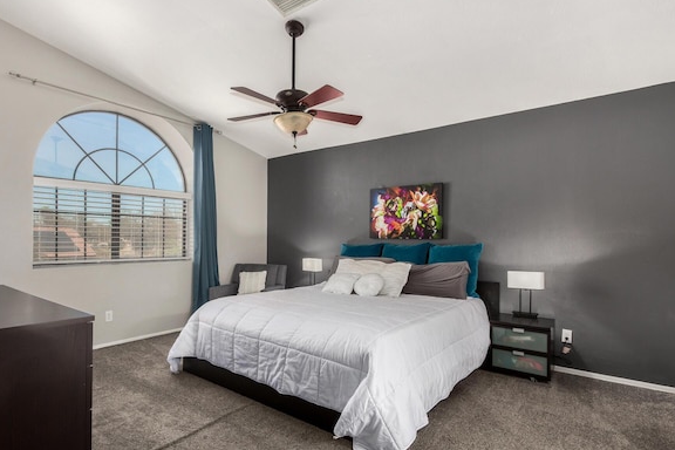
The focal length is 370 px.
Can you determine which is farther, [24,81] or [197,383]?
[24,81]

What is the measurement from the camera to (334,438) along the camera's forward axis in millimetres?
2155

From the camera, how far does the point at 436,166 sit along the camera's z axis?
428 cm

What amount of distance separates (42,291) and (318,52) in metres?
3.47

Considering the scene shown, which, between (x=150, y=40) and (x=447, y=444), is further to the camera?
(x=150, y=40)

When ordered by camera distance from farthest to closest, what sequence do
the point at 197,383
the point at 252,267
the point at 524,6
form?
the point at 252,267
the point at 197,383
the point at 524,6

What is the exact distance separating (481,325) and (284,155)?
12.4 feet

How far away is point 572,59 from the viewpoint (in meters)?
2.90

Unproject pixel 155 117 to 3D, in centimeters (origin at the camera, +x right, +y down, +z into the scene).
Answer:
(-223, -131, 452)

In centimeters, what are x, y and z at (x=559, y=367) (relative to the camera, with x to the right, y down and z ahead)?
(204, 131, 342)

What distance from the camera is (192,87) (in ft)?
13.3

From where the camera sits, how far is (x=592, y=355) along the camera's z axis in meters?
3.27

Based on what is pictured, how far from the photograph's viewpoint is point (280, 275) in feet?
16.6

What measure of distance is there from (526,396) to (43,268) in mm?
4479

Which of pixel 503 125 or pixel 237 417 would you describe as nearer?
pixel 237 417

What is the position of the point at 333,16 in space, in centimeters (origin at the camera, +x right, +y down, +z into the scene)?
(-3, -151, 273)

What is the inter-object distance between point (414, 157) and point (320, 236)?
1.70m

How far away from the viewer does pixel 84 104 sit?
3.89 m

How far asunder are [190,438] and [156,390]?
85 centimetres

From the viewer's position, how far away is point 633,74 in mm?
3015

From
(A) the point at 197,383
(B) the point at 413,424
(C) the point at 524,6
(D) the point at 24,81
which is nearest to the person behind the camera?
(B) the point at 413,424

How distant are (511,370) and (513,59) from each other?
2.59 meters

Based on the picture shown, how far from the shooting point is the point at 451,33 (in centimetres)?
277
